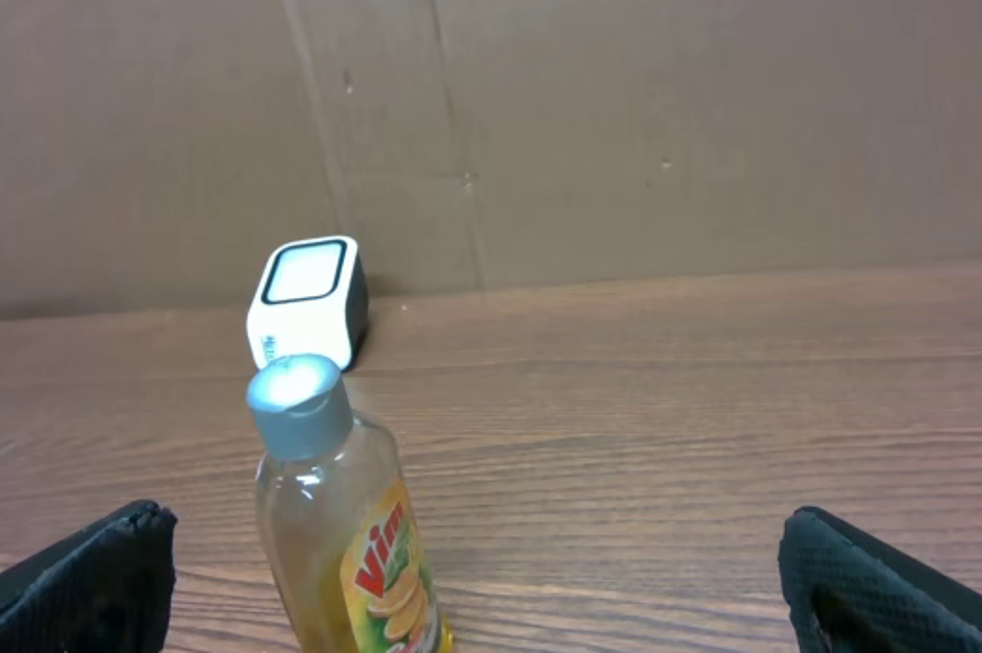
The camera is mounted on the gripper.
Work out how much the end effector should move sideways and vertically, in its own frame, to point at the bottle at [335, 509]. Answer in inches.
left by 2.1 in, down by 2.9 in

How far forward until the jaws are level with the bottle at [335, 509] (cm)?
about 8.6 cm

